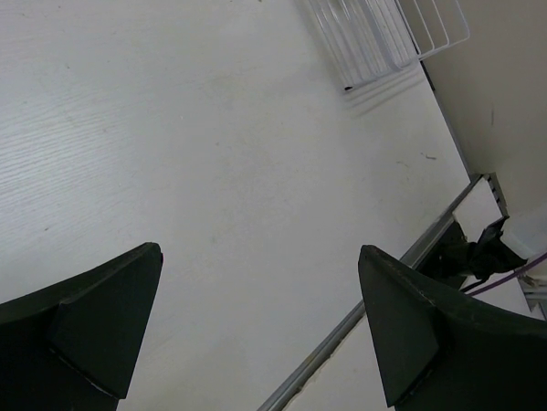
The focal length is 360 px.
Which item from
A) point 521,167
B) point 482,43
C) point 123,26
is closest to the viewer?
point 123,26

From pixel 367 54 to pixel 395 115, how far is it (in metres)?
0.128

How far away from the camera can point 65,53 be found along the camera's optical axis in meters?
0.370

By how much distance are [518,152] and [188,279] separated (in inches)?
32.06

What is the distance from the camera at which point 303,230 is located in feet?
1.681

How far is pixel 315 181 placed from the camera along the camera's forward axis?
0.544m

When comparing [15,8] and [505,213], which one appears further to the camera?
[505,213]

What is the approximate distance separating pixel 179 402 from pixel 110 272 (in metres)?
0.327

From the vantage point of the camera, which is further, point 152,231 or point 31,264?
point 152,231

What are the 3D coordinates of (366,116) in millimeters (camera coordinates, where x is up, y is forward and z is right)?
(160, 646, 167)

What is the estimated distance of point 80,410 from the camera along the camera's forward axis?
0.089m

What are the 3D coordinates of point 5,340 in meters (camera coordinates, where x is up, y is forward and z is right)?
(-0.025, 0.064, -0.049)

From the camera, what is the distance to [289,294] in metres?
0.478

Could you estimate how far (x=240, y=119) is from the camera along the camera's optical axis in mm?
485

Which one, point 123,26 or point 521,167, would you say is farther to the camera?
point 521,167

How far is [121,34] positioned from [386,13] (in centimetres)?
57.4

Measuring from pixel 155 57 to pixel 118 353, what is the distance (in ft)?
1.315

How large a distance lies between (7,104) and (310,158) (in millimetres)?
373

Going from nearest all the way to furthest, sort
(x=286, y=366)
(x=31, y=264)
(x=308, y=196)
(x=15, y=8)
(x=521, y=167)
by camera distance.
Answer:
(x=31, y=264) < (x=15, y=8) < (x=286, y=366) < (x=308, y=196) < (x=521, y=167)

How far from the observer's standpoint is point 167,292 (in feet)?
1.265

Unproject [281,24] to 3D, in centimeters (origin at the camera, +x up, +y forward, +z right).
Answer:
(28.5, 56.6, 1.3)

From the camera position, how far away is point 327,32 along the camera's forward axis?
2.056ft

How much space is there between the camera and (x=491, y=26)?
75.0 centimetres
